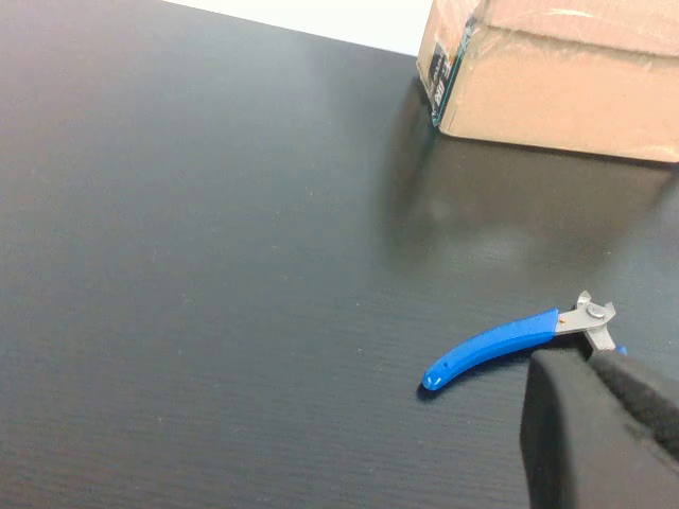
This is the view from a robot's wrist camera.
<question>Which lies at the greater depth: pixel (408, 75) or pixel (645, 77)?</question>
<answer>pixel (408, 75)</answer>
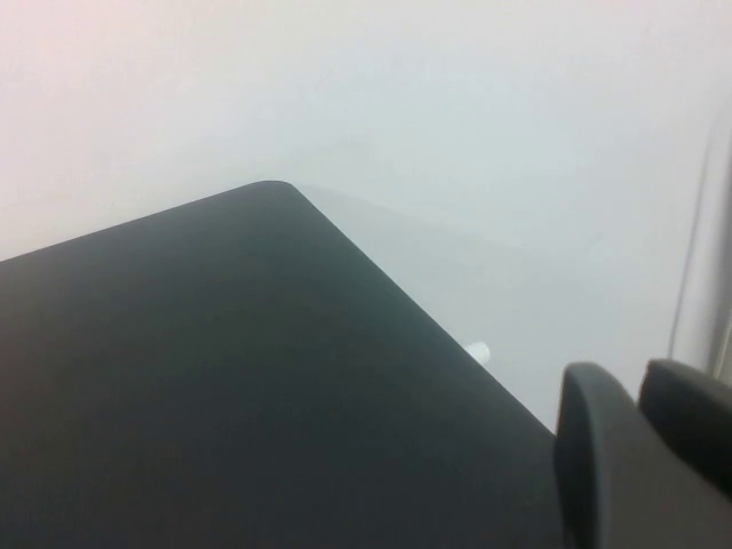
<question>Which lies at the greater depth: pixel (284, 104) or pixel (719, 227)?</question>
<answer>pixel (719, 227)</answer>
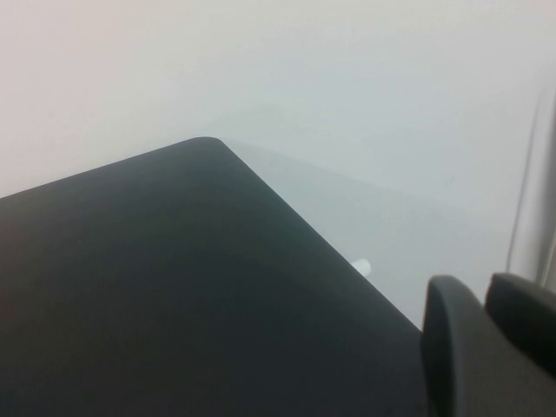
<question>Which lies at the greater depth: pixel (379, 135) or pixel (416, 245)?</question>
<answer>pixel (416, 245)</answer>
